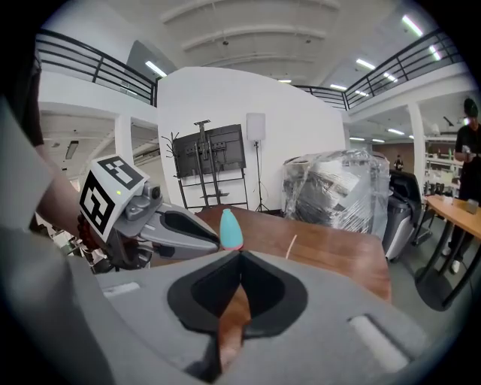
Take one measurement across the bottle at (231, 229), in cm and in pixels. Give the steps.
Physical size ≈ 7.2 cm
Edges: (219, 229), (240, 229)
Apparent size = 240 - 219 = 21 px
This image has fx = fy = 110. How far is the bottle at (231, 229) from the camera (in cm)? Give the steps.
Distance = focal length × physical size / apparent size = 110 × 7.2 / 21 = 37.7 cm
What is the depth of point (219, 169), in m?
1.65
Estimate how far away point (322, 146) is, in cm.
166.9
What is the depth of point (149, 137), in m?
2.64
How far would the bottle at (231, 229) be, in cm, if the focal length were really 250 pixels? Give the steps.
Distance = focal length × physical size / apparent size = 250 × 7.2 / 21 = 85.7 cm
